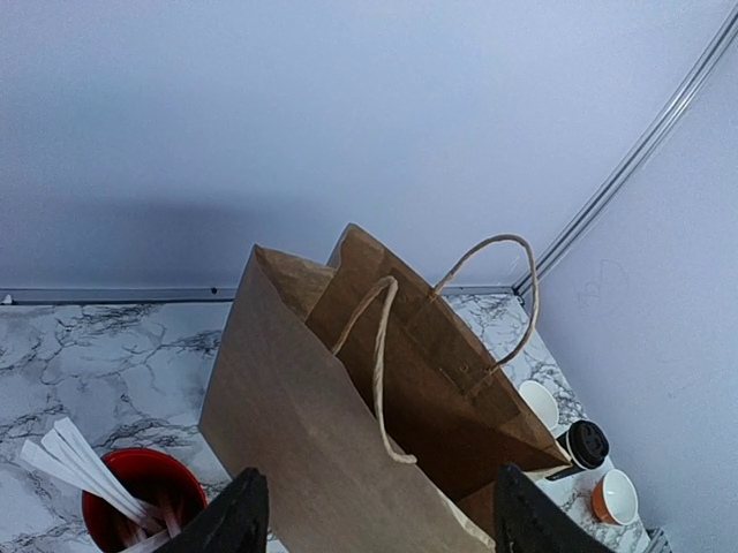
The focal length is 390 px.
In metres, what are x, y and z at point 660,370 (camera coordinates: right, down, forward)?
(0.615, 0.187, 0.676)

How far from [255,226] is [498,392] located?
1.326 ft

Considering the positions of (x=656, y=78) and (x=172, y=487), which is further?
(x=656, y=78)

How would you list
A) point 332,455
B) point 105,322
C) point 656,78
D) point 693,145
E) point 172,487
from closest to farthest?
point 332,455 < point 172,487 < point 105,322 < point 656,78 < point 693,145

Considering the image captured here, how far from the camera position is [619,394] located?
754 millimetres

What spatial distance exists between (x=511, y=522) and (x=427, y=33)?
1.547ft

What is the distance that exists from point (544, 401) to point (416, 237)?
0.422 m

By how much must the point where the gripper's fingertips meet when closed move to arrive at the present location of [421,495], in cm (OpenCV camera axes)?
(2.4, 6.3, 9.9)

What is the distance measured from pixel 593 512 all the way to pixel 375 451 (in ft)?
2.138

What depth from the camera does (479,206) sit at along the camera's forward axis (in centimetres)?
68.3

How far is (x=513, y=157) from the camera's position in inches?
24.07

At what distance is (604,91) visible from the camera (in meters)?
0.545

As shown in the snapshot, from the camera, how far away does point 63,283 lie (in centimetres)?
45.6

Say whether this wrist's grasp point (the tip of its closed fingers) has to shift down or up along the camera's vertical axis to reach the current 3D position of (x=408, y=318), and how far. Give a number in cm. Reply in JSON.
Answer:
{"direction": "up", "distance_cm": 2.5}

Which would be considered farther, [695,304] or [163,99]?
[695,304]

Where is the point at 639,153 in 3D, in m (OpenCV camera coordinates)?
(0.582, -0.288, 0.693)

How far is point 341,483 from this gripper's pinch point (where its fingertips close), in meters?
0.166

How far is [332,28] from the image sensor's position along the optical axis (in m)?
0.353

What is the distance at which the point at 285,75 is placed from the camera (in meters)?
0.379

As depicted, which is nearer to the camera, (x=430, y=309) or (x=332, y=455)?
(x=332, y=455)

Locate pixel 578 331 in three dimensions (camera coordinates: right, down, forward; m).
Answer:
(0.495, 0.115, 0.863)

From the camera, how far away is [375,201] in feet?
1.915

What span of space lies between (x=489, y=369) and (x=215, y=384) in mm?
252

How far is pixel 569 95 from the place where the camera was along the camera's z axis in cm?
53.1

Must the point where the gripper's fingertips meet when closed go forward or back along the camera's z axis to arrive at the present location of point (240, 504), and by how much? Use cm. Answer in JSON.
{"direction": "back", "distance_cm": 1.8}

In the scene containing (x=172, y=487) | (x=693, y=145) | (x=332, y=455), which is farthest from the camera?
(x=693, y=145)

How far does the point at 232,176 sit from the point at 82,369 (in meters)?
0.322
